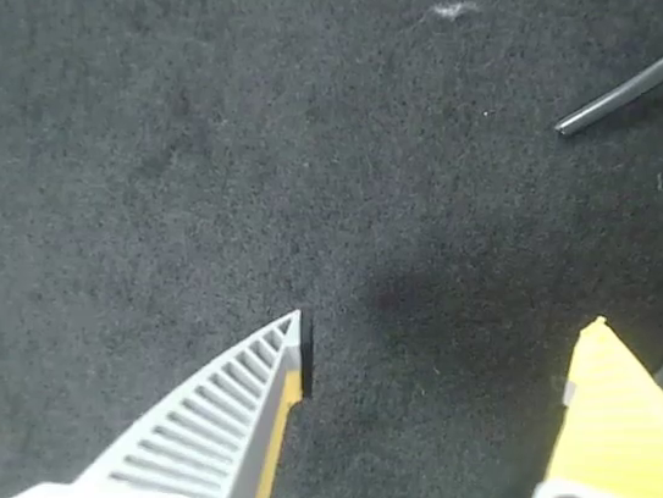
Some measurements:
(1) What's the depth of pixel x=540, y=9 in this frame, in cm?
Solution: 14
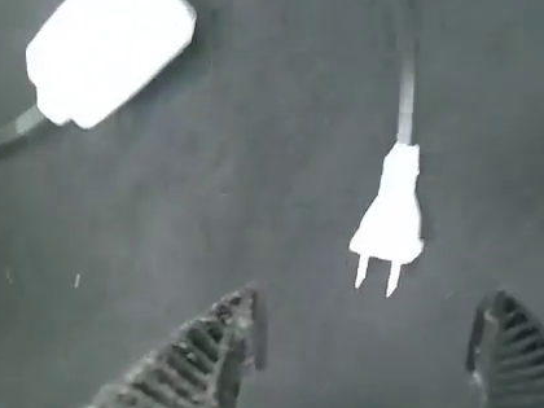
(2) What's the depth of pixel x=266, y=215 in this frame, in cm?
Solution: 22
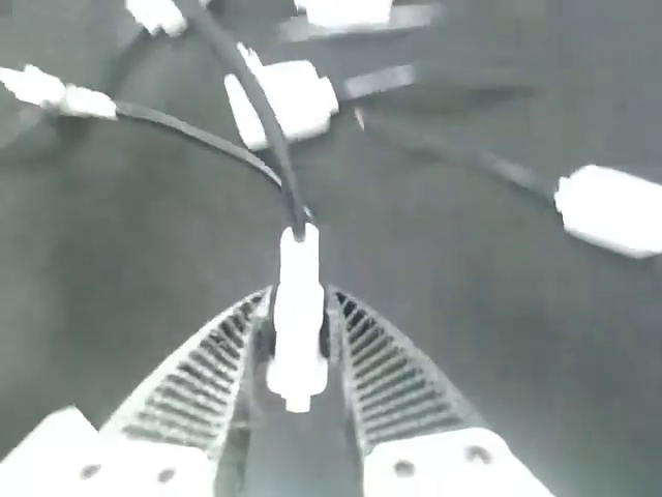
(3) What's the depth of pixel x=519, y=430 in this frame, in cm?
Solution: 25
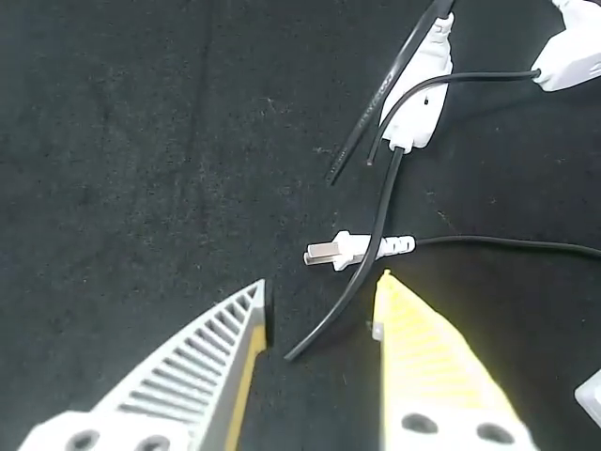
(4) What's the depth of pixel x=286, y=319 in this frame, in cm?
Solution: 20
